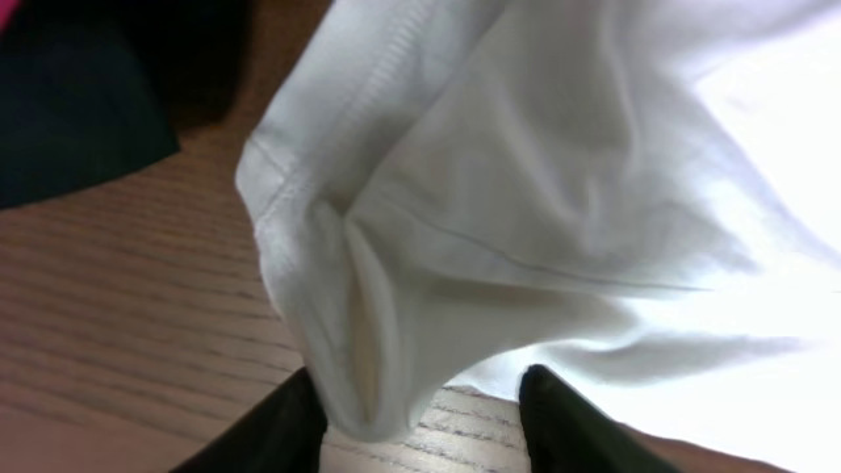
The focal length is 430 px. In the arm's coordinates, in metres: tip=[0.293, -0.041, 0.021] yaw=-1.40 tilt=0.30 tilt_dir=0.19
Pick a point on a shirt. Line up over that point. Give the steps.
Shirt: at (362, 355)
Going straight down, the gripper lands at: (420, 348)
Gap right in the picture ~ -0.015 m
Gap up in the picture ~ 0.000 m
Picture right, in the arm's axes = (cos(yaw), sin(yaw)) = (cos(-1.40), sin(-1.40)) = (0.170, -0.985)
Picture up, in the arm's axes = (-sin(yaw), cos(yaw)) = (0.985, 0.170)
Move = gap right * picture right + gap up * picture up = -0.015 * (0.170, -0.985) + 0.000 * (0.985, 0.170) = (-0.003, 0.015) m
New position = tip + move = (0.293, -0.041) + (-0.003, 0.015) = (0.290, -0.026) m
Distance to move = sqrt((-0.003)**2 + 0.015**2) = 0.015 m
Already lined up (within 0.02 m)? 0.015 < 0.02, so yes
